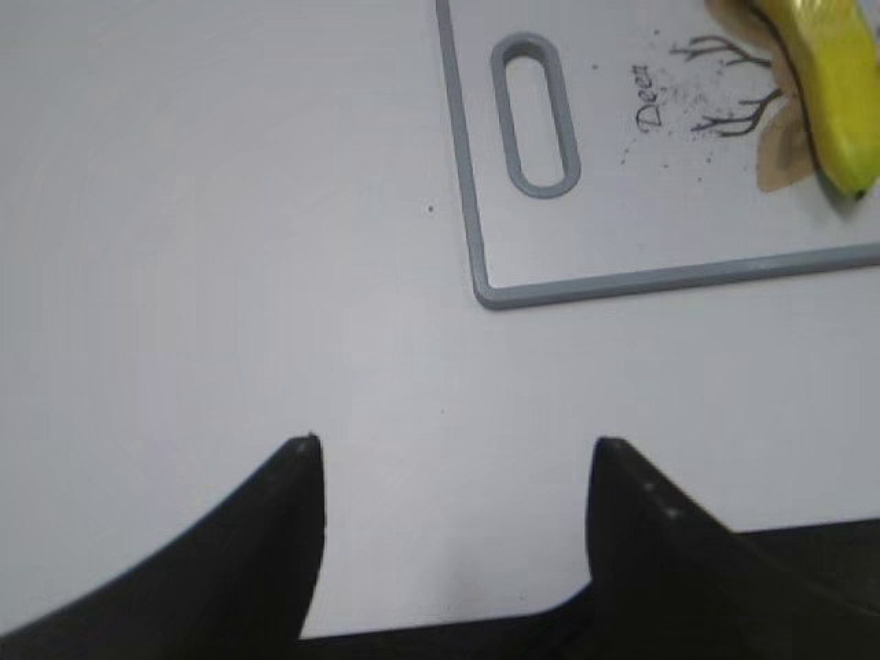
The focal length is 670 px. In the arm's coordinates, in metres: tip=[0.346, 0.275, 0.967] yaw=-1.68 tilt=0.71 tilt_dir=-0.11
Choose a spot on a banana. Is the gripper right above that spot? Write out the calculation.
Banana: pixel (827, 35)
Where the gripper would land: (447, 533)
Offset right in the picture: about 0.200 m
Offset up in the picture: about 0.256 m
Picture right, in the arm's axes = (cos(yaw), sin(yaw)) = (cos(-1.68), sin(-1.68)) = (-0.109, -0.994)
Picture up, in the arm's axes = (-sin(yaw), cos(yaw)) = (0.994, -0.109)
Move = offset right * picture right + offset up * picture up = 0.200 * (-0.109, -0.994) + 0.256 * (0.994, -0.109) = (0.233, -0.227) m
New position = tip + move = (0.346, 0.275) + (0.233, -0.227) = (0.579, 0.048) m
Distance to move = sqrt(0.233^2 + (-0.227)^2) = 0.325 m
Lined up (within 0.02 m)? 0.325 >= 0.02, so no
